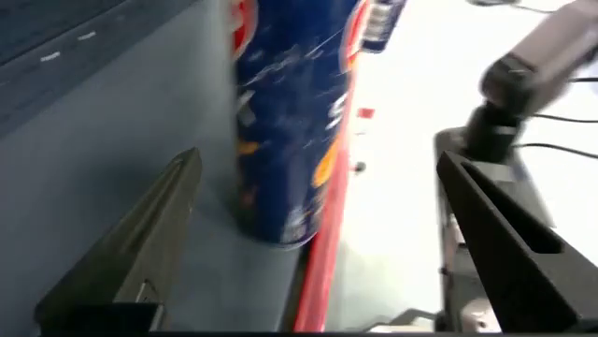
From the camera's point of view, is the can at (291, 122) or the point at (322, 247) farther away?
Of the point at (322, 247) and the can at (291, 122), the one sitting further away is the point at (322, 247).
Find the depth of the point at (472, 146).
Relative to the camera, the point at (472, 146) sits at a depth of 482 mm.
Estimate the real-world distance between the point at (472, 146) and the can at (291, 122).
The point at (472, 146) and the can at (291, 122) are 434 mm apart.
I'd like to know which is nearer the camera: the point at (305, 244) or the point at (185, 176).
Of the point at (305, 244) and the point at (185, 176), the lower depth value goes to the point at (185, 176).
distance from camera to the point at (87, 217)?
Looking through the camera, the point at (87, 217) is about 238 mm away.
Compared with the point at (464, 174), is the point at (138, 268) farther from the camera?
No.
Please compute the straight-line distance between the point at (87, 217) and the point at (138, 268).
Taking depth into account, the point at (87, 217) and the point at (138, 268) are 209 mm apart.
